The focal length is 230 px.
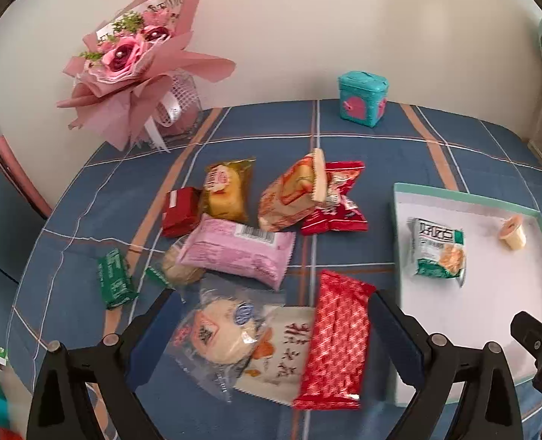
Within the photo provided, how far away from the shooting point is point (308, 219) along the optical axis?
236 mm

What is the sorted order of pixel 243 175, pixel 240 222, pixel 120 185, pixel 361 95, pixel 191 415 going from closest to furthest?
1. pixel 191 415
2. pixel 240 222
3. pixel 243 175
4. pixel 361 95
5. pixel 120 185

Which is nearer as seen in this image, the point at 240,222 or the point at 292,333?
the point at 292,333

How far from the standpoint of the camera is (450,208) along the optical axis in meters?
0.23

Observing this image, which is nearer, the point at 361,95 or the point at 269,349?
the point at 269,349

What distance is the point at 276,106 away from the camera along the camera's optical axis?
448 millimetres

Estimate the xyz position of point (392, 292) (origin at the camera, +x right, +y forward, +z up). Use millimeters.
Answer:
(116, 192, -69)

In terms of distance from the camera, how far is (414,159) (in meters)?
0.29

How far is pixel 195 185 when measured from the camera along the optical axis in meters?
0.32

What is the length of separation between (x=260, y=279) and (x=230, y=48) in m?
0.45

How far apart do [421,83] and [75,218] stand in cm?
78.6

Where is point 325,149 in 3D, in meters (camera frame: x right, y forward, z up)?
(0.081, 0.325, 0.105)

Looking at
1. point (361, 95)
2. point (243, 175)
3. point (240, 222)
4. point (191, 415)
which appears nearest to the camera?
point (191, 415)

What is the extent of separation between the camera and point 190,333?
16.5cm

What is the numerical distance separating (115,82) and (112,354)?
33.6 cm

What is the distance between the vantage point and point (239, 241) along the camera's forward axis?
20.7 centimetres

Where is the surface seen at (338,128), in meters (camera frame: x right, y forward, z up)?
(0.114, 0.359, 0.155)

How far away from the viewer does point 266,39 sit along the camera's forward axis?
361 millimetres

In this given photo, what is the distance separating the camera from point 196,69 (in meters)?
0.28

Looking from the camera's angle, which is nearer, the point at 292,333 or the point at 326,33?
the point at 292,333

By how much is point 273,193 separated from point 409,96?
42.5 cm

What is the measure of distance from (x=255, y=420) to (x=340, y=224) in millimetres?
206

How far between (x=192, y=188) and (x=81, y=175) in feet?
1.46
